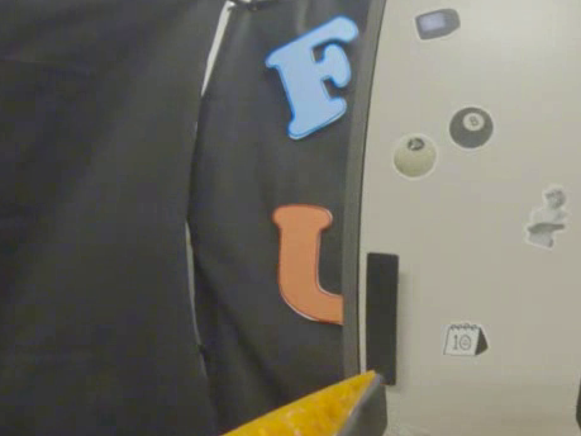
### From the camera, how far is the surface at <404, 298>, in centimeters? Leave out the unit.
37.3

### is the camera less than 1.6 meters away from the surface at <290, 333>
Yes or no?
yes

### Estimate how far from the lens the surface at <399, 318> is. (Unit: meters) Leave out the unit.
0.376

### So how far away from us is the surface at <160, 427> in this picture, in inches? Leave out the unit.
41.7

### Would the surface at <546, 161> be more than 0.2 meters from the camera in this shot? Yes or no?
yes

